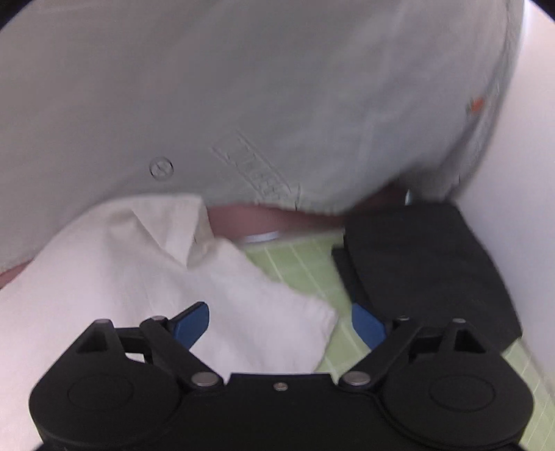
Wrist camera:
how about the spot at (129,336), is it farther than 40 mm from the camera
yes

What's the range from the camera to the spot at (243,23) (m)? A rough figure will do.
It's 0.15 m away.

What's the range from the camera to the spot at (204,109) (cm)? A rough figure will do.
It's about 19 cm away.

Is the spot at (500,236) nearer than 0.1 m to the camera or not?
no

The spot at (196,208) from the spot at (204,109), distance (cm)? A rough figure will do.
It comes to 10 cm.

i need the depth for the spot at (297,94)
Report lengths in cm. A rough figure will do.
Depth: 21 cm.

